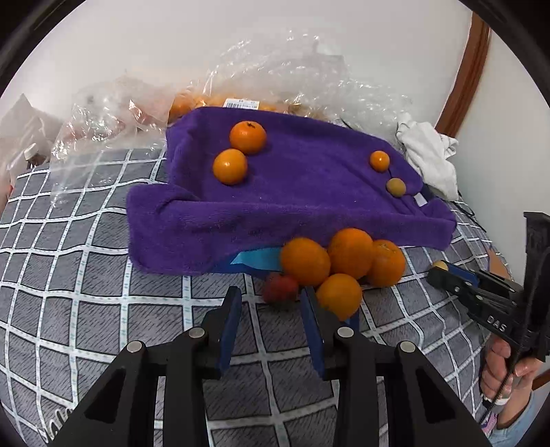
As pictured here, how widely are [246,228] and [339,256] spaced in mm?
66

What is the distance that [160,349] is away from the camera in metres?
0.065

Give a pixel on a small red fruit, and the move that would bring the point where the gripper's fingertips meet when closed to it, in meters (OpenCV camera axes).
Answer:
(280,288), offset (0.006, -0.005, -0.006)

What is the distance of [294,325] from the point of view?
0.418 feet

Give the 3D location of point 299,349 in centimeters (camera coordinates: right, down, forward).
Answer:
(1.7, 6.8, 11.7)

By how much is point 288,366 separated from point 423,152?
17.30 inches

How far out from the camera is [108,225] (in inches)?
5.32

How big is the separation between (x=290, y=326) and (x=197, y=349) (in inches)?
2.89

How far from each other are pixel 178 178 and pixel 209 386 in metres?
0.138

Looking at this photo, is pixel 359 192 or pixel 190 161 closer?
pixel 190 161

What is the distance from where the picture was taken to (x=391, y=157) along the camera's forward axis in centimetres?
30.8

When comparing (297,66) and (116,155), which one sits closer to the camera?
(116,155)

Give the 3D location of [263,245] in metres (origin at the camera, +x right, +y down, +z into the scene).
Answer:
(-0.006, 0.005, 0.151)

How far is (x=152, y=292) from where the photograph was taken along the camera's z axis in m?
0.117

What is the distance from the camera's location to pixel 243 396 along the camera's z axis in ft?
0.299

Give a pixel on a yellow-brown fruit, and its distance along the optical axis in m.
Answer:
(395, 186), 0.241 m

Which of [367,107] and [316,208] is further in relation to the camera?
[367,107]

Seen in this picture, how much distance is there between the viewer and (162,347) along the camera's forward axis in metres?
0.066

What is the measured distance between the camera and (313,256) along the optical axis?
0.439 ft
